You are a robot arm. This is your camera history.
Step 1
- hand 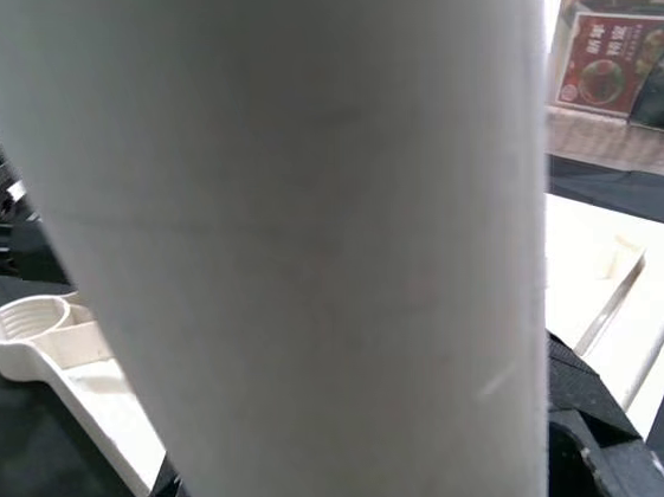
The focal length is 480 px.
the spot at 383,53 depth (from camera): 43 millimetres.
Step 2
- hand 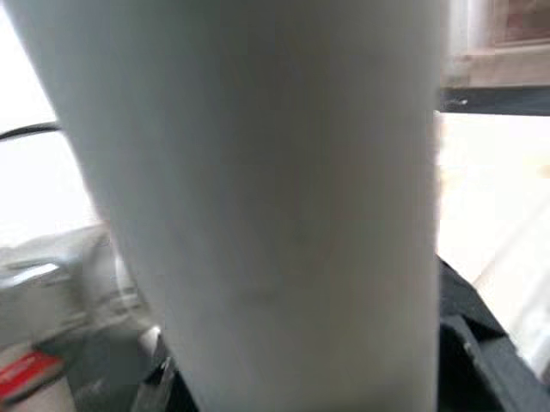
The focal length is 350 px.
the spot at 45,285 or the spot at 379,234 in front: The spot at 379,234.
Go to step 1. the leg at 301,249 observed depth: 47 millimetres.
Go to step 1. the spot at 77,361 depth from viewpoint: 295 millimetres.
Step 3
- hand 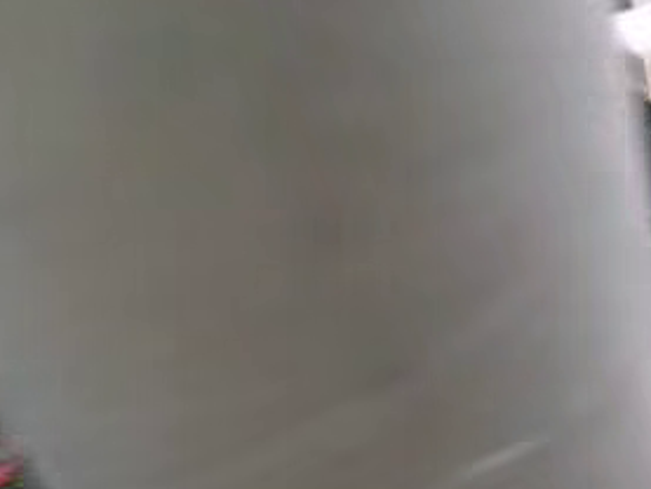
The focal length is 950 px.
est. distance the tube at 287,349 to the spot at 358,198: 8 millimetres.
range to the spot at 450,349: 49 millimetres.
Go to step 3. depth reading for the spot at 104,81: 42 millimetres.
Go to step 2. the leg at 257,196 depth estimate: 46 millimetres.
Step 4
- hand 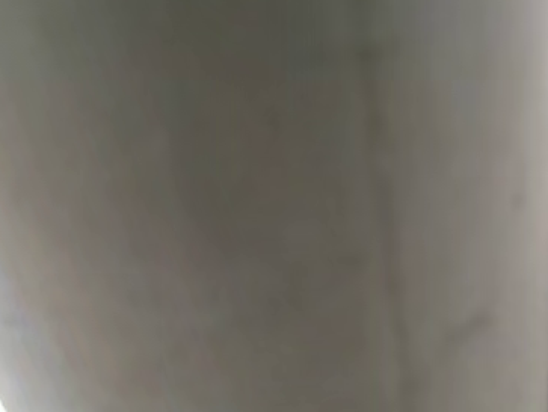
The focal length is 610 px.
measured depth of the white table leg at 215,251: 46 millimetres.
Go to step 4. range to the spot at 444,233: 49 millimetres.
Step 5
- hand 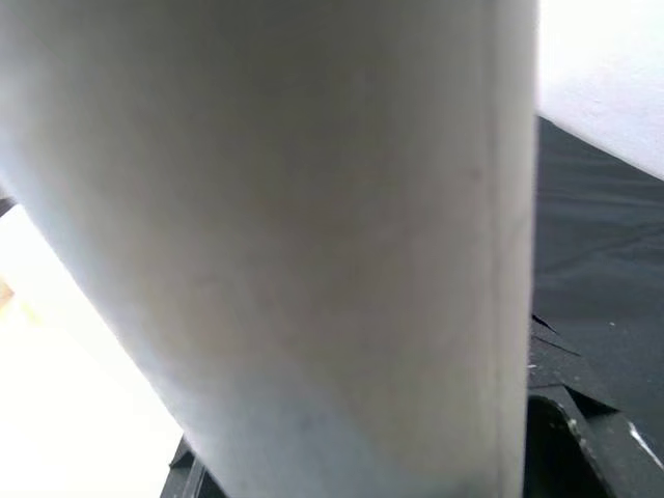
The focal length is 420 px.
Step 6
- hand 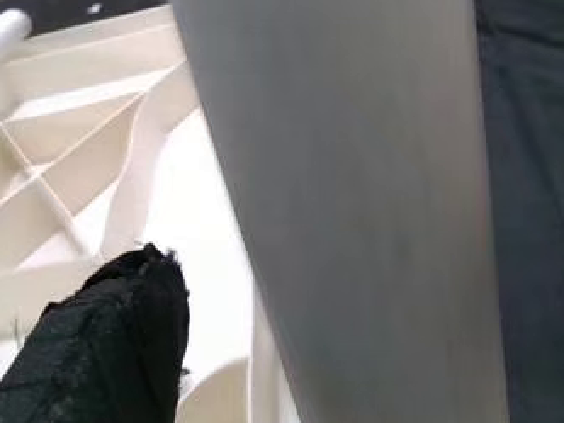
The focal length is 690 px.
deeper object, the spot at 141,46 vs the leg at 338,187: The spot at 141,46.
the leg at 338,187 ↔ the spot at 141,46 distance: 446 millimetres.
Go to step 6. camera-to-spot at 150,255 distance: 105 millimetres.
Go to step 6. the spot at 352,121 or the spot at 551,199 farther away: The spot at 551,199.
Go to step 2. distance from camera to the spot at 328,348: 57 millimetres.
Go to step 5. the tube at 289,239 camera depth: 46 millimetres.
